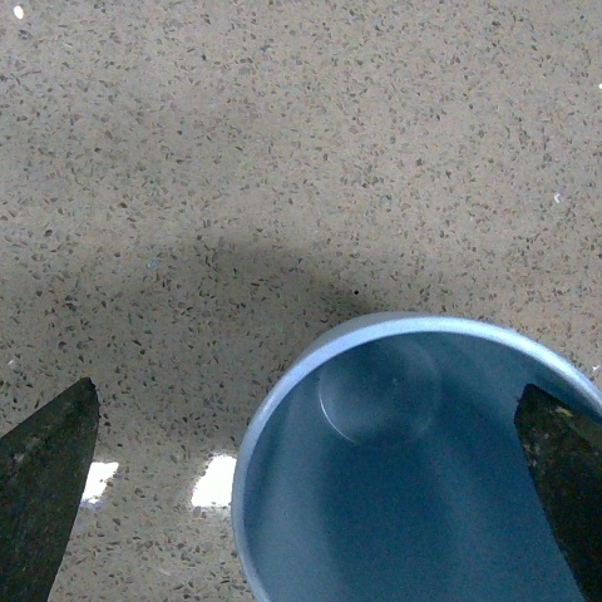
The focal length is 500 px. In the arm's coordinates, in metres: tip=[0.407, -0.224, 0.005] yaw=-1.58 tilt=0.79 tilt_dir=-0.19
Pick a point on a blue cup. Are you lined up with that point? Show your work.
Blue cup: pixel (381, 483)
Where the gripper would land if lowered straight down: (231, 423)
Offset right in the picture ≈ 0.046 m
Offset up in the picture ≈ -0.020 m
Picture right, in the arm's axes = (cos(yaw), sin(yaw)) = (cos(-1.58), sin(-1.58)) = (-0.009, -1.000)
Picture up, in the arm's axes = (-sin(yaw), cos(yaw)) = (1.000, -0.009)
Move = offset right · picture right + offset up · picture up = 0.046 · (-0.009, -1.000) + (-0.020) · (1.000, -0.009) = (-0.020, -0.046) m
New position = tip + move = (0.407, -0.224) + (-0.020, -0.046) = (0.387, -0.270) m
Distance to move = √((-0.020)² + (-0.046)²) = 0.050 m
Lined up (within 0.02 m)? 0.050 ≥ 0.02, so no
